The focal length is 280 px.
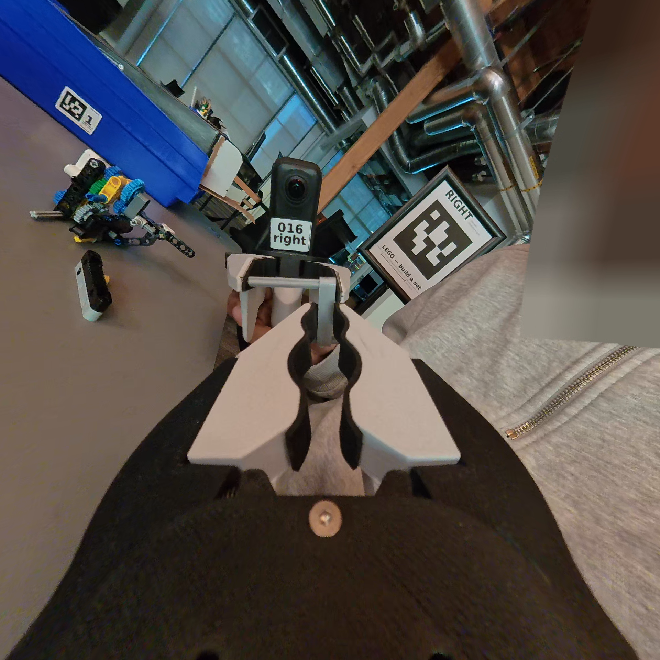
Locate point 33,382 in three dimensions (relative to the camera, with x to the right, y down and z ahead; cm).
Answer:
(-12.6, 2.2, 11.8)

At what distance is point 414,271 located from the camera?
0.77 metres

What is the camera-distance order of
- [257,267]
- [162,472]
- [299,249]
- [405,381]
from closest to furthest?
[162,472] < [405,381] < [257,267] < [299,249]

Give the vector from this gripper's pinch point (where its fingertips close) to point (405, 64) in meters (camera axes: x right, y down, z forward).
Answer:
(0.846, -2.969, 2.954)

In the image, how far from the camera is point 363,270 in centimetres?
377.5

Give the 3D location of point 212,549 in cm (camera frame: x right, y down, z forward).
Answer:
(-2.0, 3.7, 4.6)

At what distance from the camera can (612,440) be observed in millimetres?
159

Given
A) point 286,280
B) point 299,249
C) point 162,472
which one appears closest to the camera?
point 162,472

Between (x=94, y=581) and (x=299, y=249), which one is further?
(x=299, y=249)

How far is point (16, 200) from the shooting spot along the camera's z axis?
19.1 cm

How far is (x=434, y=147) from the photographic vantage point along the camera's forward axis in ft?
11.37

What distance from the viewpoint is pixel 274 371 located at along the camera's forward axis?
0.291 feet

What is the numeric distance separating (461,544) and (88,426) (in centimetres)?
14.9

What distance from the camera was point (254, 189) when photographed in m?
1.61

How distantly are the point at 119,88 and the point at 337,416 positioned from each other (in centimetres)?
47.3

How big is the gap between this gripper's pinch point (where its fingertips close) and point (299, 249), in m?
0.15

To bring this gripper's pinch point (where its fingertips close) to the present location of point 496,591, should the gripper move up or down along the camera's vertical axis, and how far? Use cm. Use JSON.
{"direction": "down", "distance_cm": 5.4}

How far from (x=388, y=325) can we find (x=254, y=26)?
22.532ft

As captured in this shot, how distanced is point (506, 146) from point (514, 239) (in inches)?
39.16

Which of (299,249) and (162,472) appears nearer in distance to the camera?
(162,472)

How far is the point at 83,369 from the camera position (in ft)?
0.46

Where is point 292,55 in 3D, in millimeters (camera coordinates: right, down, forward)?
(-671, -4946, 4983)

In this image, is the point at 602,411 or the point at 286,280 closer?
the point at 286,280

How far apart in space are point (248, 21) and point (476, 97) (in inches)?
199.09

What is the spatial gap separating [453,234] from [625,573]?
750mm

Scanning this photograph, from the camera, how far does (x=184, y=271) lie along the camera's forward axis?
1.023 feet

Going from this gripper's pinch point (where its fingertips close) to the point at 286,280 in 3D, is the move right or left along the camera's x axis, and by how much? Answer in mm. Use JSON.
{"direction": "left", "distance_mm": 23}
